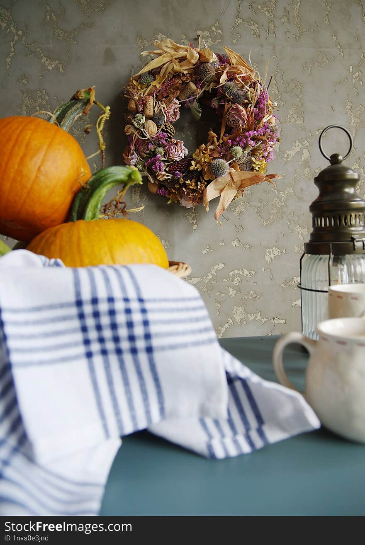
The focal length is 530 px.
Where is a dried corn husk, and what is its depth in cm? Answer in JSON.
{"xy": [232, 187], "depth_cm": 89.5}
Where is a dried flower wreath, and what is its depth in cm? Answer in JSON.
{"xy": [218, 152], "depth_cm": 89.5}
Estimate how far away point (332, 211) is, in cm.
41.1
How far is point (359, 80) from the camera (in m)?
1.051
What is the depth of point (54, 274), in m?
0.257
